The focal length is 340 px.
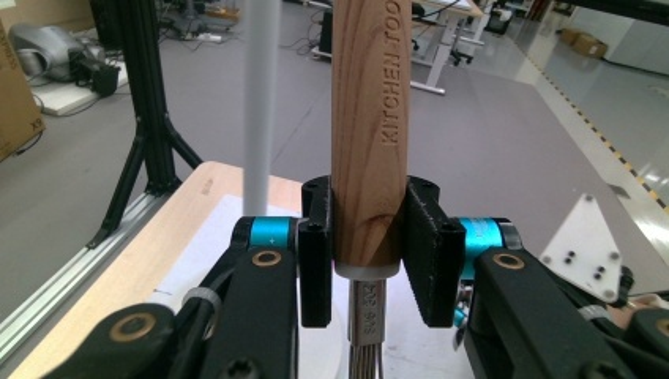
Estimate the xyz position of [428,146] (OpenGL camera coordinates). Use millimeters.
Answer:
(583, 272, -2133)

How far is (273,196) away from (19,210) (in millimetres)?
1183

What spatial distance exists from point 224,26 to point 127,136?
203.3cm

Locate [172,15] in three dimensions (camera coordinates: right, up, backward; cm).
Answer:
(-139.4, 150.4, -292.6)

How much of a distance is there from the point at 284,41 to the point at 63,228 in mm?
2574

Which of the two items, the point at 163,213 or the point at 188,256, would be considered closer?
the point at 188,256

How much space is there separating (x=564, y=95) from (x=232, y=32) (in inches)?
133.26

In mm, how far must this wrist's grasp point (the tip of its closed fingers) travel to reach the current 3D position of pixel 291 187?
518

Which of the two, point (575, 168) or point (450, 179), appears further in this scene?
point (575, 168)

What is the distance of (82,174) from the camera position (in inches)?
54.99

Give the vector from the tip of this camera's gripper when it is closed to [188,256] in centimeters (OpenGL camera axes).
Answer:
(-20.2, -8.0, -33.5)

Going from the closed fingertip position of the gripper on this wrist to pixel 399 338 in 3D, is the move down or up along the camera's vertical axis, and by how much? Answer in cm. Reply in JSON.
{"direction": "down", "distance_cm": 17.5}

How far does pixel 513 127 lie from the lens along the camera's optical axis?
103.93 inches

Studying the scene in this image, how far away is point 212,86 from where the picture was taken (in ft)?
7.392

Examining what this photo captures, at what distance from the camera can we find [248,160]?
227 millimetres

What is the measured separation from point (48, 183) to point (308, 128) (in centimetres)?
123.2

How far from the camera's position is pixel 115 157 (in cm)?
152.2

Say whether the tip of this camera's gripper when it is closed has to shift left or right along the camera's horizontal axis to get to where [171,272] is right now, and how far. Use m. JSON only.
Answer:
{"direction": "left", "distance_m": 0.213}

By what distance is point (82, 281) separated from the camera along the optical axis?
3.414 ft

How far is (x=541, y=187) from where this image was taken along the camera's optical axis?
2.007m

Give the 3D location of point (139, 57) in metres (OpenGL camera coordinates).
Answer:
(-0.608, 0.412, -1.060)

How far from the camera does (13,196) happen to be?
124.6 cm

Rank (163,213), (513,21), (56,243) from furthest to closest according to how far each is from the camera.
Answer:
1. (513,21)
2. (56,243)
3. (163,213)

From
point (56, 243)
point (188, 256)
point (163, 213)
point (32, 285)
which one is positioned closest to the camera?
point (188, 256)

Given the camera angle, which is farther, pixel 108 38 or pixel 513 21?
pixel 513 21

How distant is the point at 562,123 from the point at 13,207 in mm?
3584

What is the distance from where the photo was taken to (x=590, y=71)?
4594 millimetres
